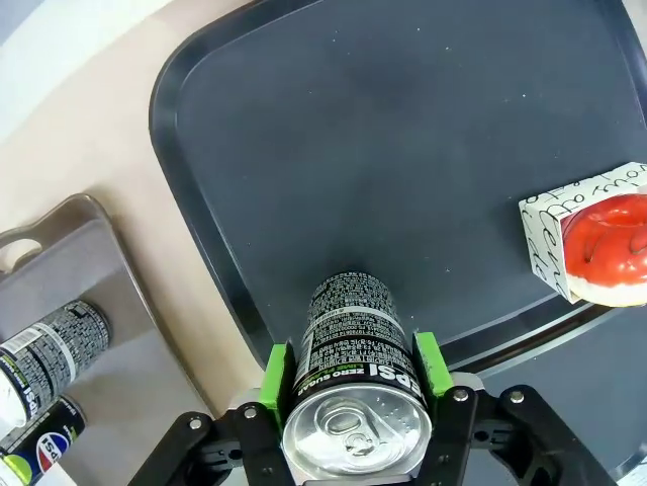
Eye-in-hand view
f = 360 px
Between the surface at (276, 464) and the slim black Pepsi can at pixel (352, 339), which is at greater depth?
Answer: The slim black Pepsi can at pixel (352, 339)
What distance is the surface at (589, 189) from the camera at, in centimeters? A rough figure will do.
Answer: 19 cm
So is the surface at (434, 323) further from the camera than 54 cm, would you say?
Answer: No
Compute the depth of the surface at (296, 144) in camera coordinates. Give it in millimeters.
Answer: 213 mm
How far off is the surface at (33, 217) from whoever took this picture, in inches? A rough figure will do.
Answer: 9 in
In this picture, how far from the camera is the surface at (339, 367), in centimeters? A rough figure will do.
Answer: 11 cm
